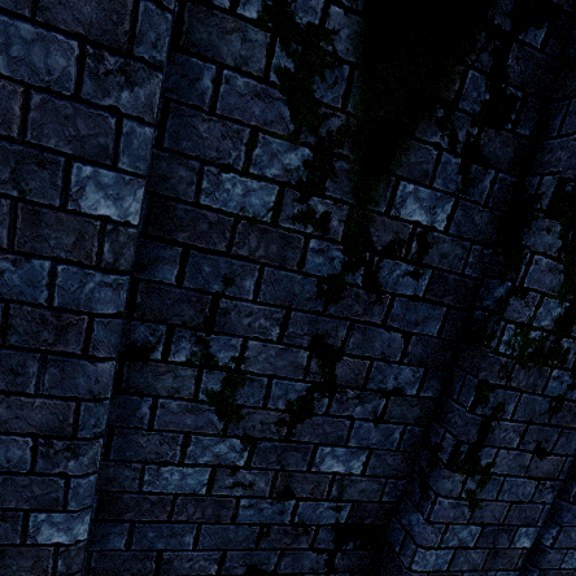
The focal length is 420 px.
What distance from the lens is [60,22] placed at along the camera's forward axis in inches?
56.7

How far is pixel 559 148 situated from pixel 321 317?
1458mm

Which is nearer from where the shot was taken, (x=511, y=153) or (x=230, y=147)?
(x=230, y=147)

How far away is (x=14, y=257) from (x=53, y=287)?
161 millimetres

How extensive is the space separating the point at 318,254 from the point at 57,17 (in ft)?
4.43

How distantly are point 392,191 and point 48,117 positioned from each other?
1.53 metres

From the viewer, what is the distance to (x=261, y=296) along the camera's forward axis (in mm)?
2113

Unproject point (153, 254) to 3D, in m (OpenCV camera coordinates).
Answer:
(-0.62, -0.14, 1.93)

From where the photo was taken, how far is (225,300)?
2.06 m

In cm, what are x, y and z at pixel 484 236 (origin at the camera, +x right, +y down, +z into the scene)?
(111, -28, 242)

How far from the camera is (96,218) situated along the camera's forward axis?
1572 mm

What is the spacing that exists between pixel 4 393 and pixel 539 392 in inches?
107

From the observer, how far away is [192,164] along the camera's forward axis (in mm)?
1907

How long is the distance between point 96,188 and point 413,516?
2.54m

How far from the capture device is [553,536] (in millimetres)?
2769

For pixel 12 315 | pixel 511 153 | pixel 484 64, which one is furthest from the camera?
pixel 511 153

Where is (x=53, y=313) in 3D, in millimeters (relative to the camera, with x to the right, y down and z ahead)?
(-907, 103, 1587)

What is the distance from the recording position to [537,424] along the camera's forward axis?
8.06 ft

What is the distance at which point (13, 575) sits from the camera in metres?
1.73

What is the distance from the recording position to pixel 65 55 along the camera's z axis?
4.79 feet

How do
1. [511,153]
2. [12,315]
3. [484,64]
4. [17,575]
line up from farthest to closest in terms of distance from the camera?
[511,153] > [484,64] > [17,575] > [12,315]

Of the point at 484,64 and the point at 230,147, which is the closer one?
the point at 230,147

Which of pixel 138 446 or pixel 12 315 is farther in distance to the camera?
pixel 138 446
